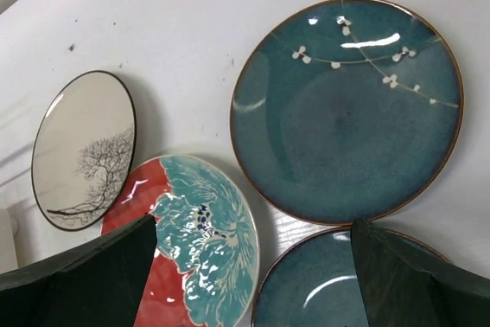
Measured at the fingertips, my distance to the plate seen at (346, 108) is 22.0 centimeters.
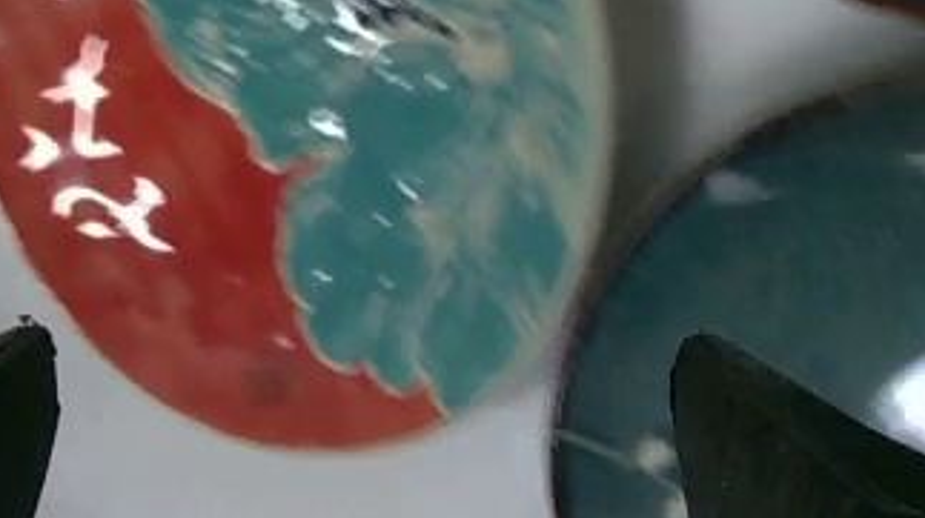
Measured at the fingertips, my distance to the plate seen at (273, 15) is 17.1 centimeters.
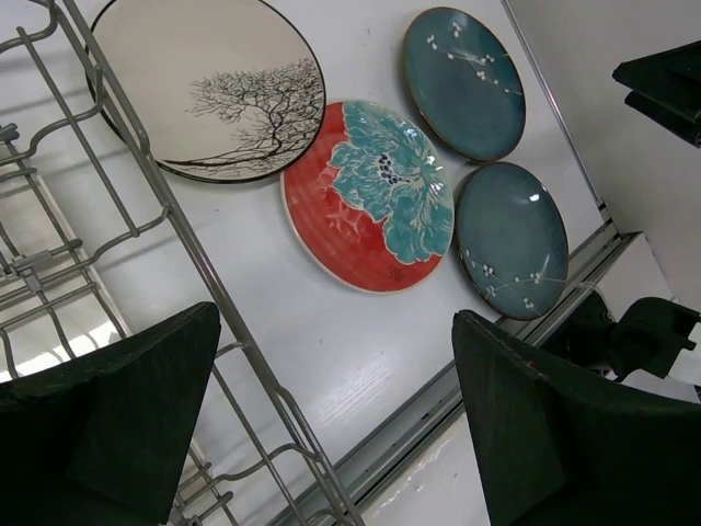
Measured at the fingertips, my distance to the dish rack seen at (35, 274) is 25.4 centimeters.
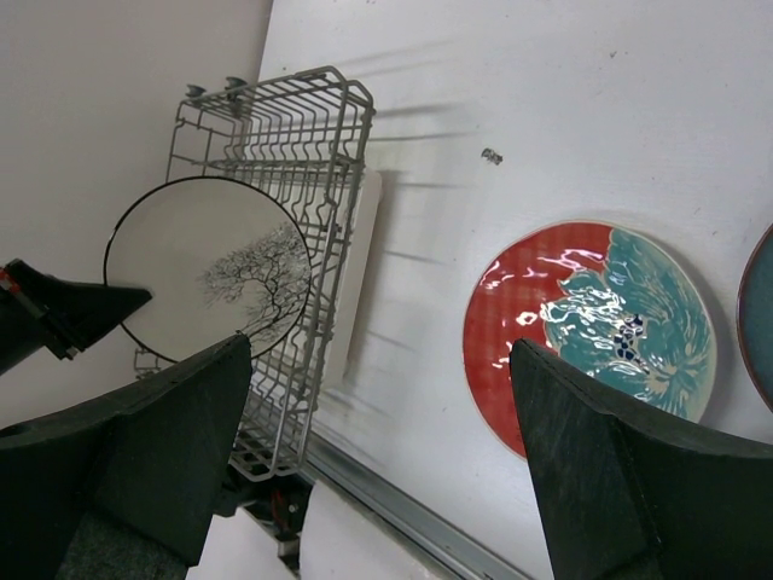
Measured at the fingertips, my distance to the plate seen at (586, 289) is 31.2 centimeters.
